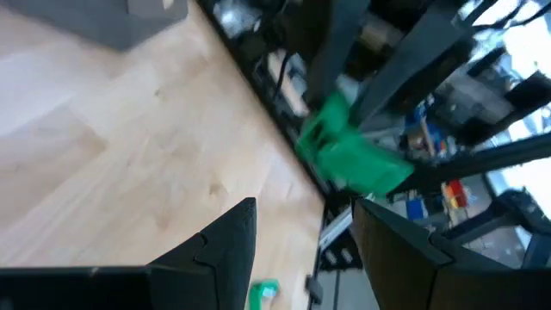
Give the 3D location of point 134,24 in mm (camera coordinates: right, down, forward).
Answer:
(-130, -121, 251)

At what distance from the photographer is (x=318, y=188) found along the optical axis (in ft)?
1.981

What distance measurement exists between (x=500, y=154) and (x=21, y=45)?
62.3 centimetres

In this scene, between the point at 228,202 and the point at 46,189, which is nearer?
the point at 46,189

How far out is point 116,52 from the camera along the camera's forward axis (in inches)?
11.14

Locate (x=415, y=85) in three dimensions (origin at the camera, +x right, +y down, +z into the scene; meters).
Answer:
(0.074, -0.039, 0.148)

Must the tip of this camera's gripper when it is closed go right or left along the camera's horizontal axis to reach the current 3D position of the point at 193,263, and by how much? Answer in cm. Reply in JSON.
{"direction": "left", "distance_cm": 2.8}

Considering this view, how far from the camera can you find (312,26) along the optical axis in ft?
0.505

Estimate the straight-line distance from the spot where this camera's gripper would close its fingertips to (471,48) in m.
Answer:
0.111

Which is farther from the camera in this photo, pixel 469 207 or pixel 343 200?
pixel 469 207

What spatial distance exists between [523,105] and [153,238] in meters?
0.291

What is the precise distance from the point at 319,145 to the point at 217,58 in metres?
0.379

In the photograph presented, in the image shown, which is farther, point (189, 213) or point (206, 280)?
point (189, 213)

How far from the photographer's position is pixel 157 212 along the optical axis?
0.270m

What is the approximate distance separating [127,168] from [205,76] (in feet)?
0.619

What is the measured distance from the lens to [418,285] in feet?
0.212

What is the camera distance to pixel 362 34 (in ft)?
0.510

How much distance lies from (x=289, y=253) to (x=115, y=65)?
0.344 meters

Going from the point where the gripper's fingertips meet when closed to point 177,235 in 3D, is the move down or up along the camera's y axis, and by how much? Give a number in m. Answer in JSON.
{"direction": "down", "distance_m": 0.059}

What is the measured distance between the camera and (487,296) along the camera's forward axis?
46 mm

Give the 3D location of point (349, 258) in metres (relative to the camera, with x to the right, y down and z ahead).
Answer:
(0.177, 0.250, 0.691)

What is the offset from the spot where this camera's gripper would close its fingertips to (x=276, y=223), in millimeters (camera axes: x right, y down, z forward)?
(-12, 83, 326)

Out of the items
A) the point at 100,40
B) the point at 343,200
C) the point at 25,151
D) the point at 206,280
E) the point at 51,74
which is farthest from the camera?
the point at 343,200

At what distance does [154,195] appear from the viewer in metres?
0.273

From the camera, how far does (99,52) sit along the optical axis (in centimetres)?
26.8

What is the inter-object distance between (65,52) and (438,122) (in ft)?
0.994

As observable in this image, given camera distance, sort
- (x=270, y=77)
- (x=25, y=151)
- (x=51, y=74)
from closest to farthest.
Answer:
(x=25, y=151) → (x=51, y=74) → (x=270, y=77)
